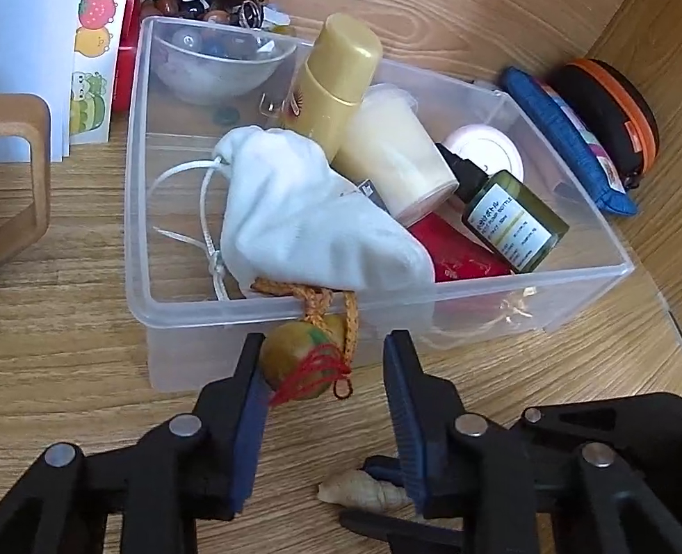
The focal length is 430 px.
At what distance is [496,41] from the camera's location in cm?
38.9

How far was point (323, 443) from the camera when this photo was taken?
0.168 metres

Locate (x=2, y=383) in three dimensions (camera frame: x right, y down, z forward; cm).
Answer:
(-12.7, 4.4, 12.1)

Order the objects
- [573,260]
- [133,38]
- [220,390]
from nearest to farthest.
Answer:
[220,390] < [133,38] < [573,260]

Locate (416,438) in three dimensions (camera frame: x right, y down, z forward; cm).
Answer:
(1.5, 3.3, 8.2)

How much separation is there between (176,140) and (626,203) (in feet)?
1.419

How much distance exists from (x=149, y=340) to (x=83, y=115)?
0.148 m

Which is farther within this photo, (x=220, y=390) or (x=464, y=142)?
(x=464, y=142)

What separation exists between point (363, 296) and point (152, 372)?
76mm

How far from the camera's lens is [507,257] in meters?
0.224

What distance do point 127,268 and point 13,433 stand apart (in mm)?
91

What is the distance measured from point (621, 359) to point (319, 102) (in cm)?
30.8

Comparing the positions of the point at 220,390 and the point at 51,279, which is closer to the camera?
the point at 220,390

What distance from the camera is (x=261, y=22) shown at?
22.8 centimetres

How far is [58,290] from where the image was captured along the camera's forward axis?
0.152m

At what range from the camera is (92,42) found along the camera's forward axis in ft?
0.499

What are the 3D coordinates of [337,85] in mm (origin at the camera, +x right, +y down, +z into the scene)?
(-1, -77, 159)

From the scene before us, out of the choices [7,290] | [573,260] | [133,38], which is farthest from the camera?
[573,260]

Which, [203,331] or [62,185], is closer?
[203,331]

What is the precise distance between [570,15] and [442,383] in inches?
19.55

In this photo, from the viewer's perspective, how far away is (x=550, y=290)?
17.9 cm

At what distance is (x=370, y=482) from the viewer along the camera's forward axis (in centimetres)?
15.3

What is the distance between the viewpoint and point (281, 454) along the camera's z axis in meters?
0.158
